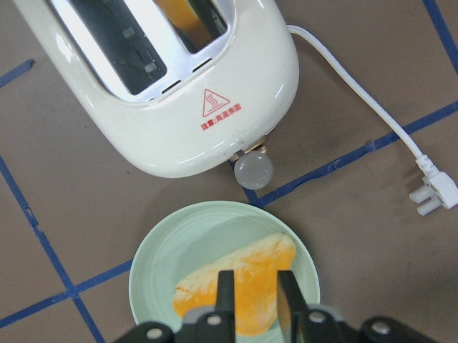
In reality, the round silver lever knob at (255, 170) is 25 millimeters wide.
The depth of the round silver lever knob at (255, 170) is 204 millimeters.
